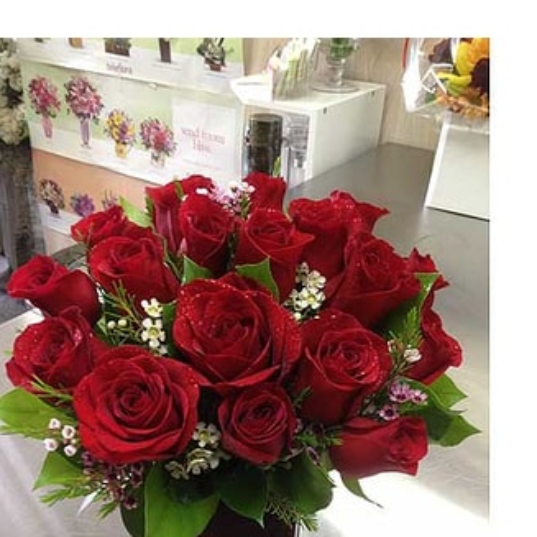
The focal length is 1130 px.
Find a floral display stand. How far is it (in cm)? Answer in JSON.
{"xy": [460, 171], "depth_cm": 153.6}
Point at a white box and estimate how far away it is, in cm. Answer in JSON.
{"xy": [324, 120], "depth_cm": 161.1}
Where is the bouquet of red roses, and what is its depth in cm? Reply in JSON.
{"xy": [230, 357], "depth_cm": 78.4}
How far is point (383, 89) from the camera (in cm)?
172.7
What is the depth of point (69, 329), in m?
0.812
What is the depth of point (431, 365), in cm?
85.2
